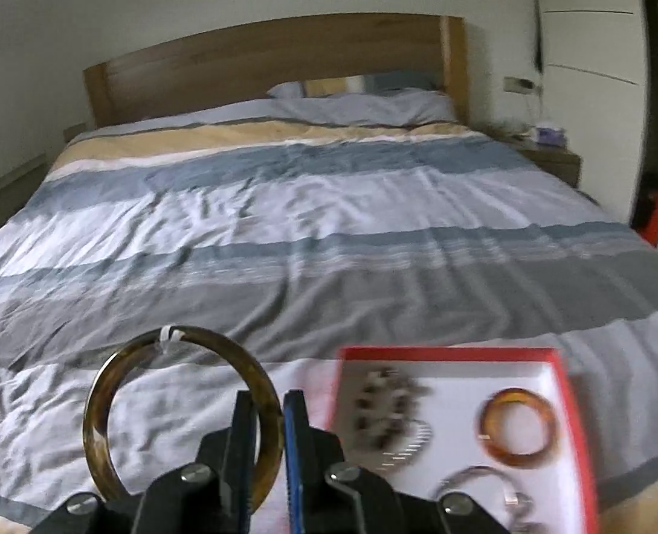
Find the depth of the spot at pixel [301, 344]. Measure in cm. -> 37.7 centimetres
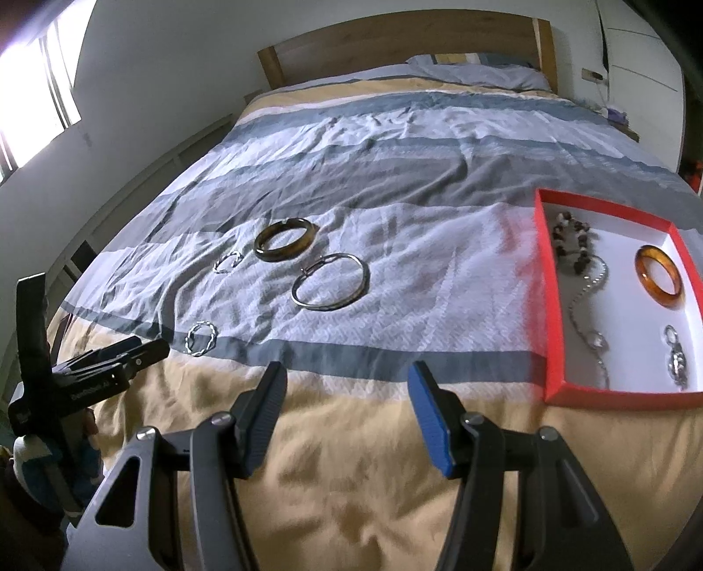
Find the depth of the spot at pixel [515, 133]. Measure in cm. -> 40.2 centimetres
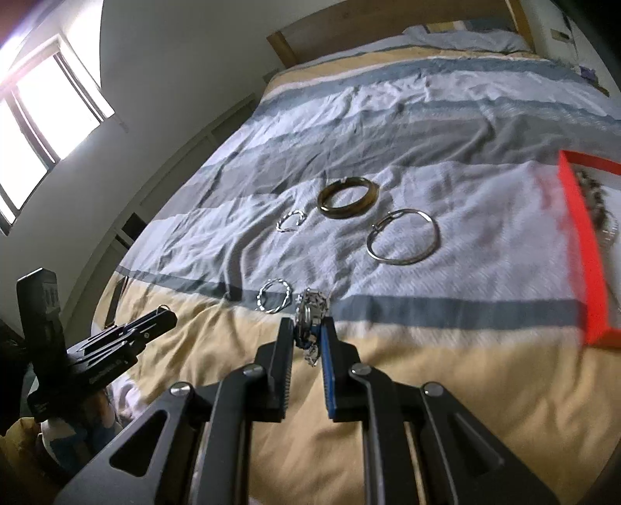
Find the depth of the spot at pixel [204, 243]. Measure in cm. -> 38.7 centimetres
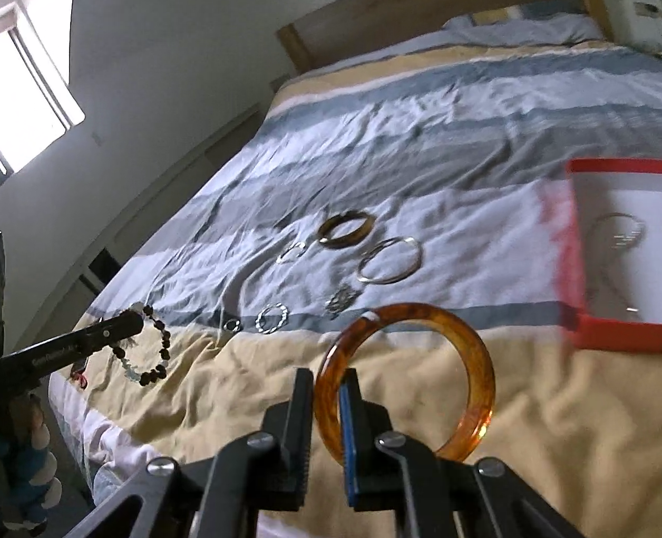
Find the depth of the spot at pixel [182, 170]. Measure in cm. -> 158.4 centimetres
